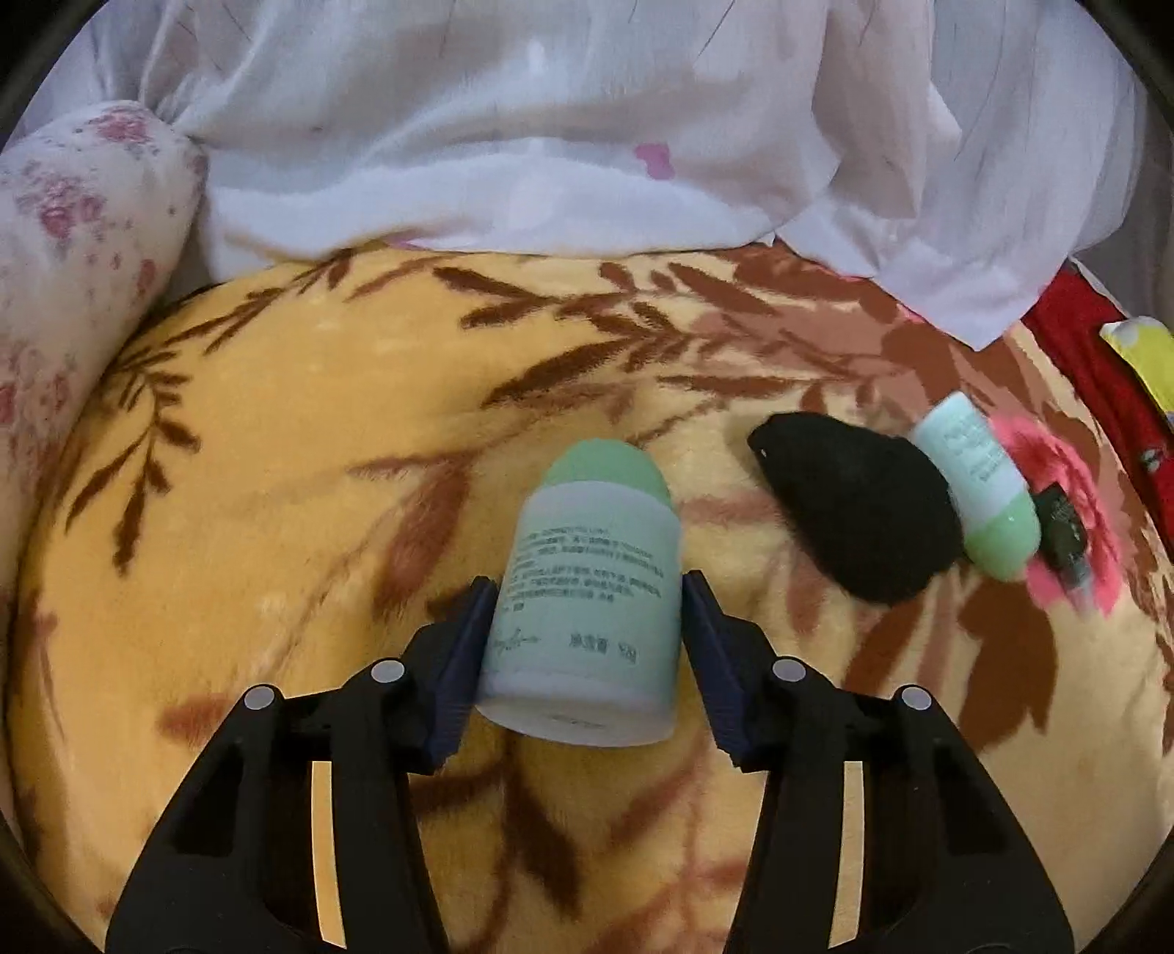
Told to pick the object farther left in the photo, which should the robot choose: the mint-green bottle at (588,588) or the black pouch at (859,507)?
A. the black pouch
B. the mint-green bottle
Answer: B
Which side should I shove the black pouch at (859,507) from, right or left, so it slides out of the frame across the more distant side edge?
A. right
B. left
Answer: A
